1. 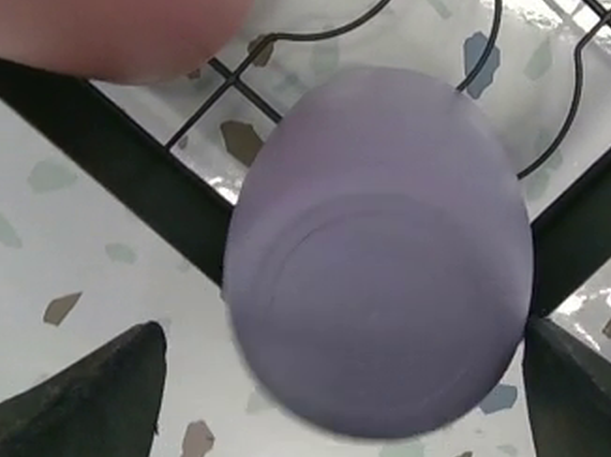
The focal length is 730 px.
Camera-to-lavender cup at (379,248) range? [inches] 4.8 in
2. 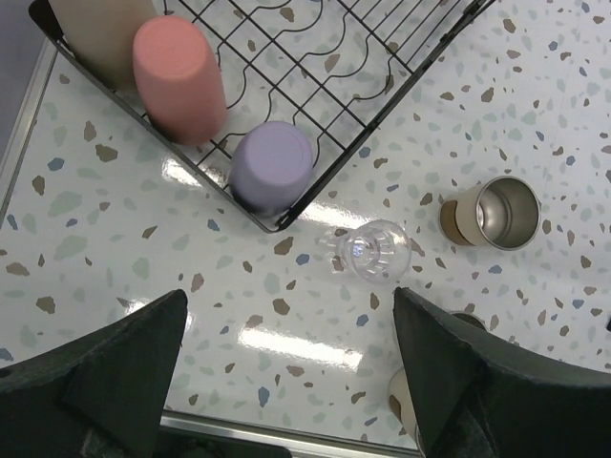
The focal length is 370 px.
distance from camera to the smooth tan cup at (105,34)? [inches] 11.0 in
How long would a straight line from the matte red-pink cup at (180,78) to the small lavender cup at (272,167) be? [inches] 3.7 in
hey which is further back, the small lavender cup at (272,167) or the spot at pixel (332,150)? the spot at pixel (332,150)
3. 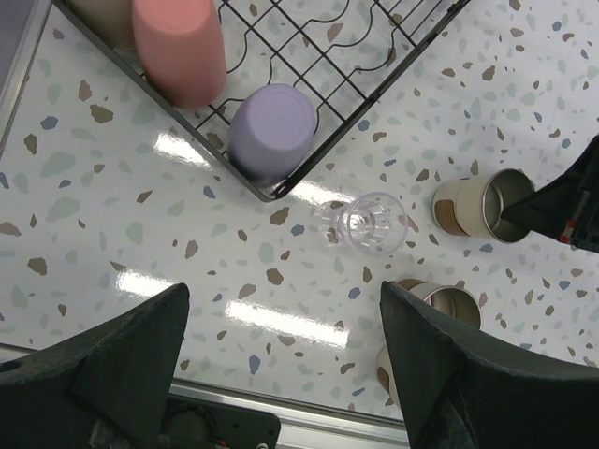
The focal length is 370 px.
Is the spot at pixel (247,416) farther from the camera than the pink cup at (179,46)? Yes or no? yes
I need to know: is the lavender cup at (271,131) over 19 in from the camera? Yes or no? no
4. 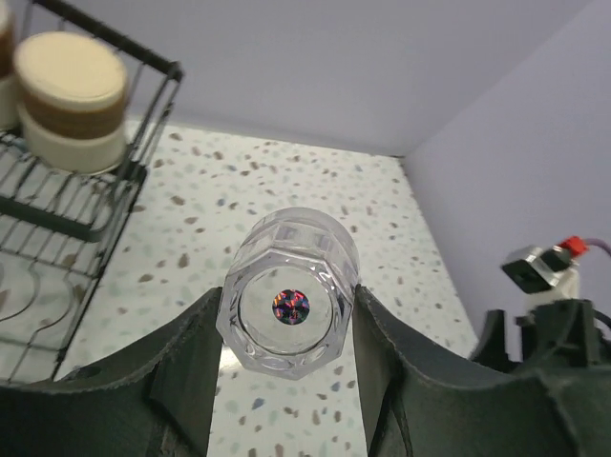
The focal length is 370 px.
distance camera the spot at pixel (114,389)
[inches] 2.4 in
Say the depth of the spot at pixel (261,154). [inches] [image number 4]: 28.8 in
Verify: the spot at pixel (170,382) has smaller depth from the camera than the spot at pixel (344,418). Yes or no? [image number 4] yes
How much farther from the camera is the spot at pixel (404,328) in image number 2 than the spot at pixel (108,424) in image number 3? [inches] 1.7 in
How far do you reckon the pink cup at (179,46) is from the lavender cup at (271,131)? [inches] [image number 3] 3.6 in
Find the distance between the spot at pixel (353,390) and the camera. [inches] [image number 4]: 23.3 in
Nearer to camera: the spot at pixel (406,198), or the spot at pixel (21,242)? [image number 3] the spot at pixel (21,242)
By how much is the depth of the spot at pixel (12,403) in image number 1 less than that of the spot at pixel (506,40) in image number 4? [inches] 24.5 in
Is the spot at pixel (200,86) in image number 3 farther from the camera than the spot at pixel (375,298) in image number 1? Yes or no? yes
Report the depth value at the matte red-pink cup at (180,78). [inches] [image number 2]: 10.7 in
